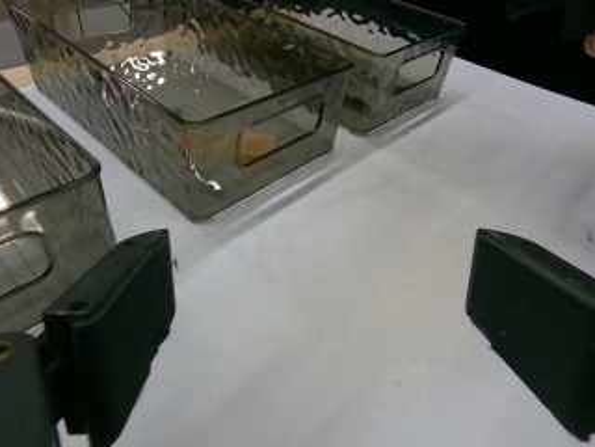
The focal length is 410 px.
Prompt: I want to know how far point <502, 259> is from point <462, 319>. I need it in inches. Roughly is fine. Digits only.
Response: 7

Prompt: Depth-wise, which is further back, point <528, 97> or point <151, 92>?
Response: point <528, 97>

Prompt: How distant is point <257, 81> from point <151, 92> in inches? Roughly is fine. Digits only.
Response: 4

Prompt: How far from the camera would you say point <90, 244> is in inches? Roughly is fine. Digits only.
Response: 8

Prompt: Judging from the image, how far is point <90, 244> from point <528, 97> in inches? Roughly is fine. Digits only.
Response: 20

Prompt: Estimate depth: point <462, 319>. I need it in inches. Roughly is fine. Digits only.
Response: 9

